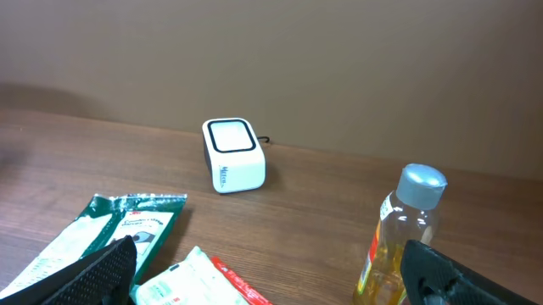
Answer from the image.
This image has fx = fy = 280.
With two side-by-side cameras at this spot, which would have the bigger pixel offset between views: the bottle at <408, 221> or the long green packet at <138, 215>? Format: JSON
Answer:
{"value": "the bottle"}
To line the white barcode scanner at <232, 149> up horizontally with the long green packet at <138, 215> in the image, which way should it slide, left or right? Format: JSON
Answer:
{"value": "left"}
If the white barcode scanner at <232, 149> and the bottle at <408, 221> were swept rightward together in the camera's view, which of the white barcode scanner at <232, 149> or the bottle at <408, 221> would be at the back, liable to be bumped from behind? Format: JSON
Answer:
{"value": "the white barcode scanner"}
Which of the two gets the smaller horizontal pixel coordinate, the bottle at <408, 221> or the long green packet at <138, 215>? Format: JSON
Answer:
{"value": "the long green packet"}
